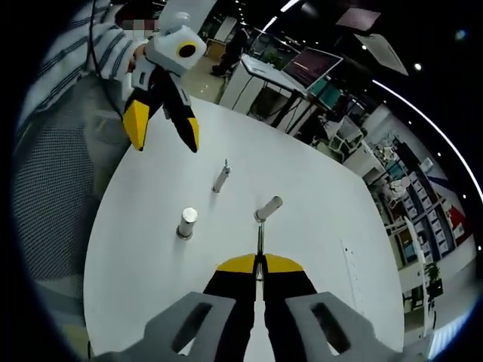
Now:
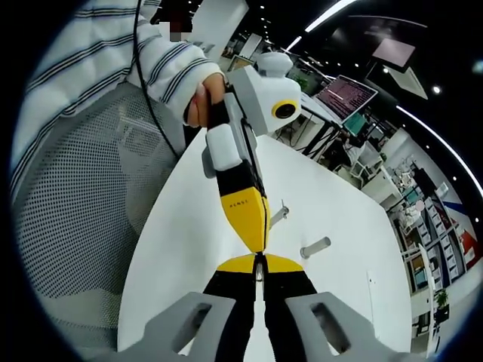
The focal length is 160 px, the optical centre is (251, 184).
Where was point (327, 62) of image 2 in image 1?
[304, 41]
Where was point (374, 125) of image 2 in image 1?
[354, 101]
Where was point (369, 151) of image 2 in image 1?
[348, 126]
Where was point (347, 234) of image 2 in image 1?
[315, 200]
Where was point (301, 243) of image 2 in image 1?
[256, 207]
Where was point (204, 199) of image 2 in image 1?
[154, 168]
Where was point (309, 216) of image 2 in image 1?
[266, 180]
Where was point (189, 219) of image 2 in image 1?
[139, 187]
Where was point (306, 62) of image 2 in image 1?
[282, 41]
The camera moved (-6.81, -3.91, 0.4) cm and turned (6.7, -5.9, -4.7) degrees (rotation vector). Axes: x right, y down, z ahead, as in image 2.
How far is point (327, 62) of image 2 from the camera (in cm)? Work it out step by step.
Same point in image 1: (304, 41)
Lens distortion: too large to triangulate
Depth by eye ≈ 363.0 cm
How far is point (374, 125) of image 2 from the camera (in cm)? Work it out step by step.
Same point in image 1: (354, 101)
Lens distortion: too large to triangulate
Depth by eye ≈ 400.5 cm
